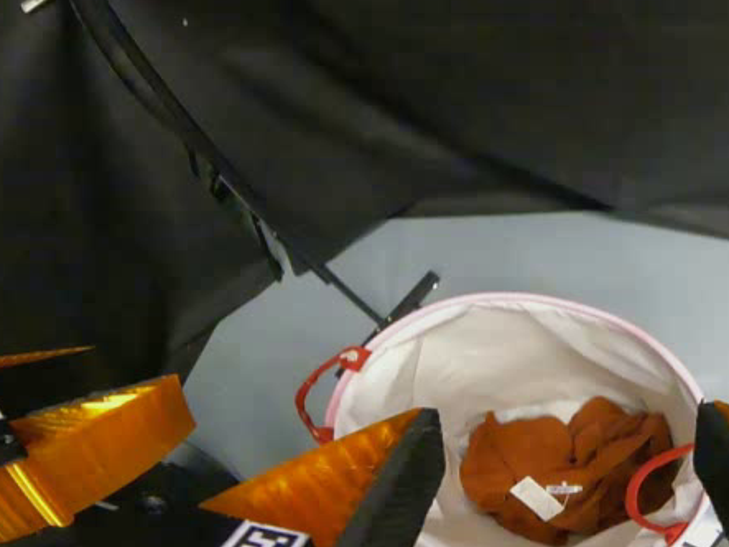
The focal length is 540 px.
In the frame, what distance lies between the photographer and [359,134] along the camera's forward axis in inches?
35.04

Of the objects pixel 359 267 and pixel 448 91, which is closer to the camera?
pixel 448 91

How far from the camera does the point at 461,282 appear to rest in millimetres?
1070

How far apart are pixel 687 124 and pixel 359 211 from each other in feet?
2.23

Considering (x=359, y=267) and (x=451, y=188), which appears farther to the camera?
(x=359, y=267)

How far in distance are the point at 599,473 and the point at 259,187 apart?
847 millimetres

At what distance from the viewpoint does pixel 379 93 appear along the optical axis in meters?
0.79

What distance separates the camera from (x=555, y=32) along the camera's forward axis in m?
0.56

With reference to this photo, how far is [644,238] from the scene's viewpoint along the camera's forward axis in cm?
89.3

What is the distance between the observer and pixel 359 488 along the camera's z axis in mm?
120

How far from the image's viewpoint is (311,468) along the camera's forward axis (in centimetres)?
13.0

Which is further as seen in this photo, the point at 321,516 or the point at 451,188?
the point at 451,188

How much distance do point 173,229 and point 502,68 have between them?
87.7cm

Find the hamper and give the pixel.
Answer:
(491, 353)

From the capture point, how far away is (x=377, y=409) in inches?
23.14

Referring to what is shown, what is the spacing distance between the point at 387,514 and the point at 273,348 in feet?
4.11

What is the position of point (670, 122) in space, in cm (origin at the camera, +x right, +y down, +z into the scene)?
(41.3, -23.2, 60.6)

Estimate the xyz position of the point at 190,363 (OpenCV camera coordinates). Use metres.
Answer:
(-0.520, 0.300, 1.458)
